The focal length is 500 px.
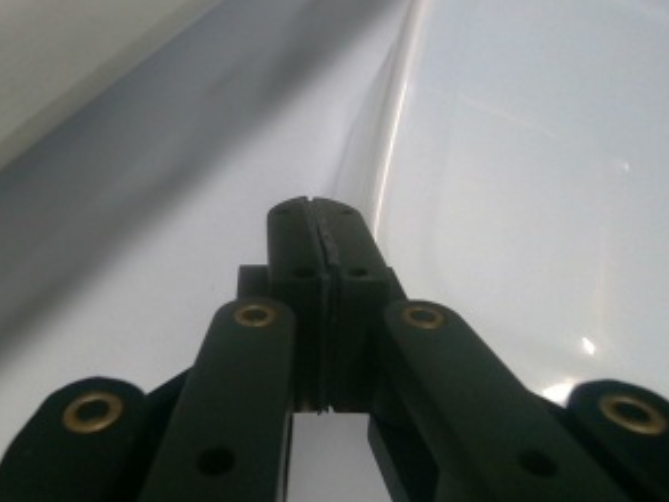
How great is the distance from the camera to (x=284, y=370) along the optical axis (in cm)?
6.4

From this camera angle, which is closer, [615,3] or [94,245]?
[94,245]

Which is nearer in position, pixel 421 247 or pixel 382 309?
pixel 382 309

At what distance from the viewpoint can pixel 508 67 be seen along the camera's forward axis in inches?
8.19

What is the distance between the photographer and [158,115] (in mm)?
160

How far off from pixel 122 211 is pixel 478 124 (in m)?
0.13

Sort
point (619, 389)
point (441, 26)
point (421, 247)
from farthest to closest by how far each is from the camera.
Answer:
point (441, 26) > point (421, 247) > point (619, 389)

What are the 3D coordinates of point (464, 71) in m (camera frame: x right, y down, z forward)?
(0.050, -0.070, 0.201)

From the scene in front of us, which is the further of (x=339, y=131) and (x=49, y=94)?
(x=339, y=131)

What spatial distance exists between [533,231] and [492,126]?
0.04 metres

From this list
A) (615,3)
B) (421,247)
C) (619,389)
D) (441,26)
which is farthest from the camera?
(615,3)

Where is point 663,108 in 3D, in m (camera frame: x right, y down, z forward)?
(0.136, -0.059, 0.223)

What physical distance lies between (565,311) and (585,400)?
125 millimetres

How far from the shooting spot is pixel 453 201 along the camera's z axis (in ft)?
0.59

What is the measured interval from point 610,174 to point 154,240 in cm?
17.2

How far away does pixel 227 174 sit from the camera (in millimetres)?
161

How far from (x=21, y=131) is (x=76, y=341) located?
6.4 centimetres

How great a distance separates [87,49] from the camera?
0.15m

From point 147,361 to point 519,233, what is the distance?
0.13 m

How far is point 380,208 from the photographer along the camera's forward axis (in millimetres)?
172

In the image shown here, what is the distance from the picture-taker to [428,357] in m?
0.07

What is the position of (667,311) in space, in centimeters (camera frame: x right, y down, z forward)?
(11.8, 2.2, 19.1)

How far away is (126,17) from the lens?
0.15 meters
